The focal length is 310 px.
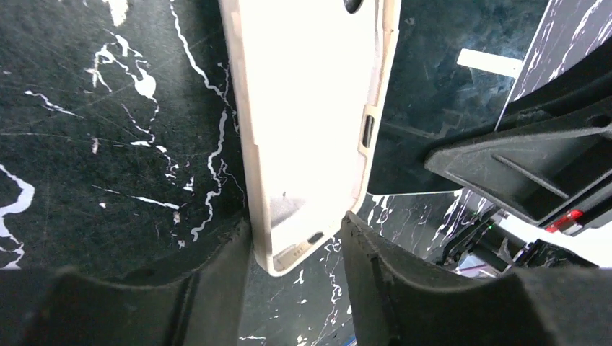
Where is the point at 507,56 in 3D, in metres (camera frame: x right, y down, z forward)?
(0.099, -0.057, 0.147)

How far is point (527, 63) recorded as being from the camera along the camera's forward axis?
10.68 inches

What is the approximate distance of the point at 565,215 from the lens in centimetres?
17.3

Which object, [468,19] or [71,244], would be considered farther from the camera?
[468,19]

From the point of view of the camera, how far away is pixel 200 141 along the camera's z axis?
114 millimetres

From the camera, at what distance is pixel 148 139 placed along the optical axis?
0.101 meters

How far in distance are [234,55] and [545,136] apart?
15.5cm

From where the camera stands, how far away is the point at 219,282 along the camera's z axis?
0.304 feet

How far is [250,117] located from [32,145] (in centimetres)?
5.9

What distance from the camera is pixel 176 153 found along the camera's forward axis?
4.34 inches

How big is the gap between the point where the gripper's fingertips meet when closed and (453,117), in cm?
9.7

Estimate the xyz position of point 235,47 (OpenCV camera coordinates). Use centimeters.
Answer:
(-1.8, -3.6, 8.8)

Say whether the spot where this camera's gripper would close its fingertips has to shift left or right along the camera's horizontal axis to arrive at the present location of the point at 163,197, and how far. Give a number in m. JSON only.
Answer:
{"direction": "left", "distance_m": 0.049}

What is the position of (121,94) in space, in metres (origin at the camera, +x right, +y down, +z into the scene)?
(-0.052, -0.024, 0.090)

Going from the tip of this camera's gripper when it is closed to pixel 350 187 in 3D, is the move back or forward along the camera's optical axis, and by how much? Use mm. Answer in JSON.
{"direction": "forward", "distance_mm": 19}

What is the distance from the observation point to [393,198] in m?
0.243

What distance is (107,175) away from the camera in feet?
0.325

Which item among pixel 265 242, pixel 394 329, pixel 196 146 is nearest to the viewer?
pixel 394 329

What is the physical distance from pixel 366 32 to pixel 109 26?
0.290ft

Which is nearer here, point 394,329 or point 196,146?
point 394,329

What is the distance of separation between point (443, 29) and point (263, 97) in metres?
0.087

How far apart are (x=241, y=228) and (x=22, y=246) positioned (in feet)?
0.223

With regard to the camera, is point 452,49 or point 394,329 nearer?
point 394,329

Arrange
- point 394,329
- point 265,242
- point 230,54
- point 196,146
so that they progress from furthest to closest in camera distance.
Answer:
1. point 265,242
2. point 196,146
3. point 230,54
4. point 394,329

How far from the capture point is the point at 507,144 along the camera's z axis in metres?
0.162

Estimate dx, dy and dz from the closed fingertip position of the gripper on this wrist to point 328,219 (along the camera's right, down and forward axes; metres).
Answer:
(0.017, 0.006, 0.020)
